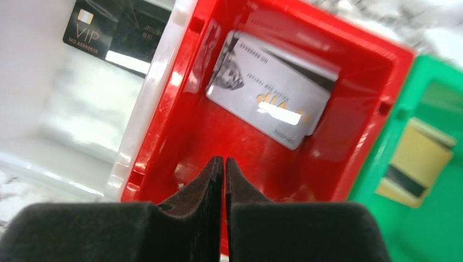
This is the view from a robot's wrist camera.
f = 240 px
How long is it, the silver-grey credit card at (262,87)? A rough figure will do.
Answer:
It's about 4 in long.
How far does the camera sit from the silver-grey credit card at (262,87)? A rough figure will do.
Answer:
Depth: 7 in.
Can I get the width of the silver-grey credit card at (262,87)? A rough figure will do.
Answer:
Just about 2 in.
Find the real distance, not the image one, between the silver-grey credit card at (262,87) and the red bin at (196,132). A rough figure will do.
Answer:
I get 3 in.
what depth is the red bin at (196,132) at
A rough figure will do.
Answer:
Around 8 in.
